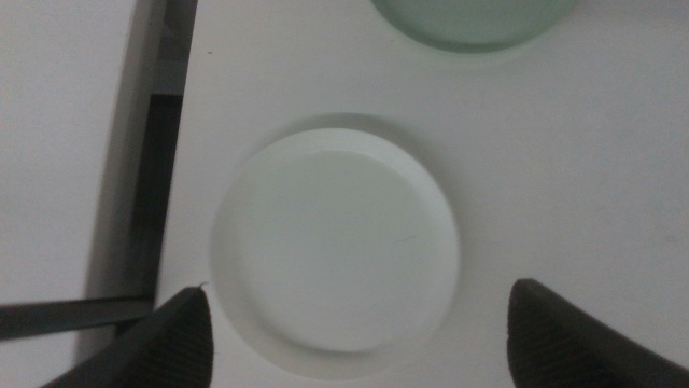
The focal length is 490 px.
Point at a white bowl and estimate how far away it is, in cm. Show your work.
Position in the image: (336, 253)
Edge pixels: (211, 252), (459, 252)
Span in the image = 459 − 211 = 248 px
True span ≈ 18.7 cm
Distance from the camera = focal length × true span ÷ span in the image = 490 × 18.7 ÷ 248 = 36.9 cm
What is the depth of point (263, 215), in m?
0.38
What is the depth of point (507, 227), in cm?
37.0
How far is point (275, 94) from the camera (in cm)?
41.1
